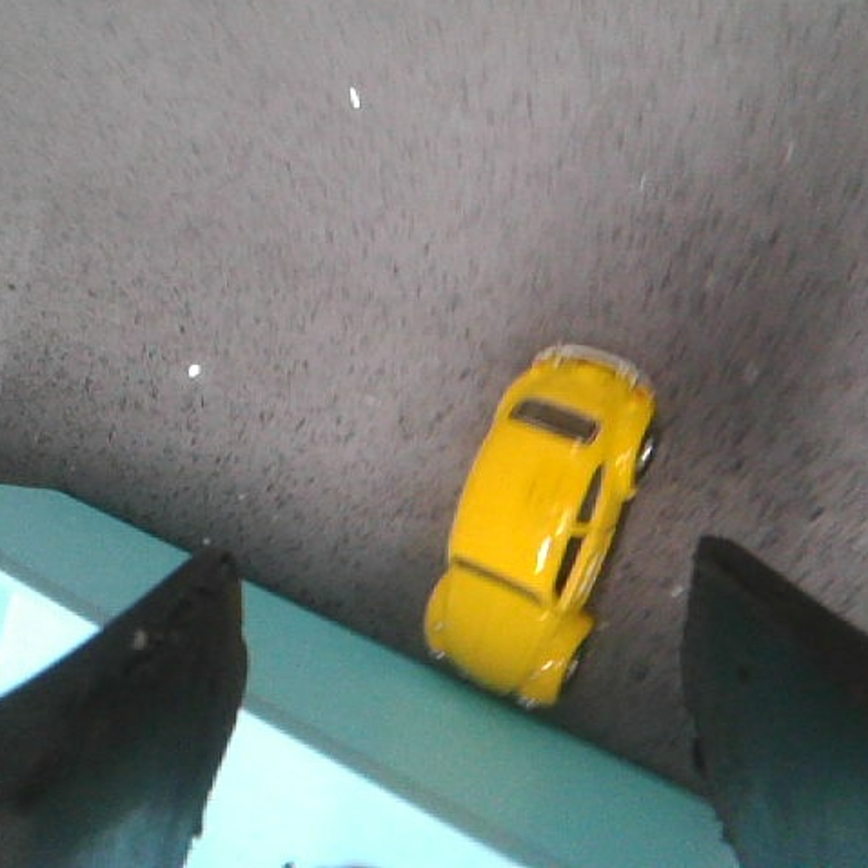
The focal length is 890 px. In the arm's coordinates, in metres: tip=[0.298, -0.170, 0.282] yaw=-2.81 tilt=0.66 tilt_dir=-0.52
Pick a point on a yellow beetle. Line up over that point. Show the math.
Yellow beetle: pixel (565, 454)
Going straight down, the gripper lands at: (692, 580)
Gap right in the picture ≈ -0.027 m
Gap up in the picture ≈ 0.034 m
Picture right, in the arm's axes = (cos(yaw), sin(yaw)) = (cos(-2.81), sin(-2.81)) = (-0.946, -0.326)
Picture up, in the arm's axes = (-sin(yaw), cos(yaw)) = (0.326, -0.946)
Move = gap right * picture right + gap up * picture up = -0.027 * (-0.946, -0.326) + 0.034 * (0.326, -0.946) = (0.037, -0.023) m
New position = tip + move = (0.298, -0.170) + (0.037, -0.023) = (0.335, -0.193) m
Length of the move = sqrt(0.037^2 + (-0.023)^2) = 0.044 m
Lined up to begin with (within 0.02 m)? 0.044 >= 0.02, so no
